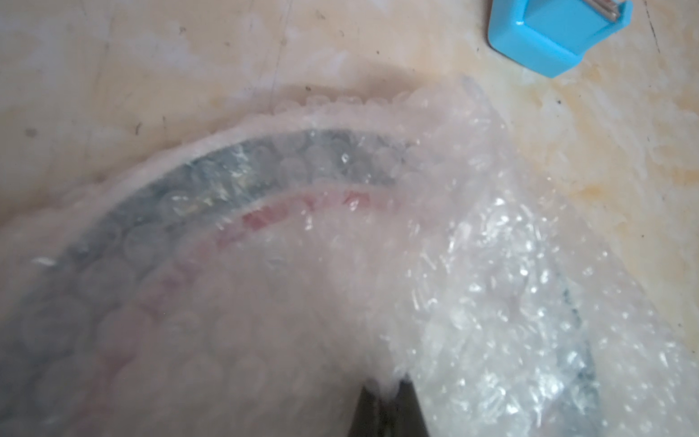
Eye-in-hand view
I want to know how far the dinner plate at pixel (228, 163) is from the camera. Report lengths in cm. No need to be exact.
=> Approximately 10 centimeters.
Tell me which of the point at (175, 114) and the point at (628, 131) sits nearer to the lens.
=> the point at (175, 114)
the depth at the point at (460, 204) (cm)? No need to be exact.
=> I'd say 11 centimeters.
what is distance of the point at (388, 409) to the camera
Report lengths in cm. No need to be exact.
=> About 8 centimeters from the camera.
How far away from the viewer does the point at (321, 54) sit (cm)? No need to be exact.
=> 12 centimeters or so.
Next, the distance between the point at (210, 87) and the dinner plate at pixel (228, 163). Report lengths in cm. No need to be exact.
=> It's about 3 centimeters.
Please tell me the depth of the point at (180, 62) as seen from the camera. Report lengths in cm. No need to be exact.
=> Its depth is about 11 centimeters.
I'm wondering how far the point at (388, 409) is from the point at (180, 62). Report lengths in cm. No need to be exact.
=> Somewhere around 12 centimeters.
